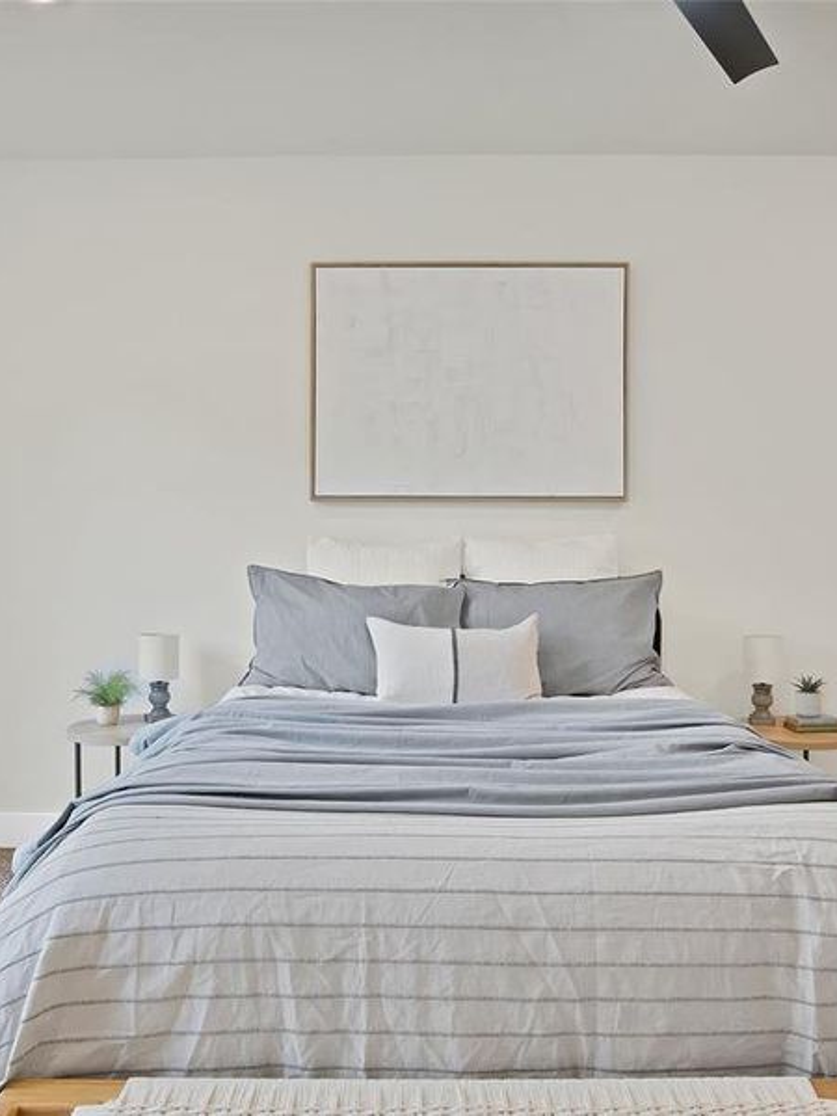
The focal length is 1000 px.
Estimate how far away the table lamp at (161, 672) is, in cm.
362.3
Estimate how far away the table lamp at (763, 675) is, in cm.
365.2
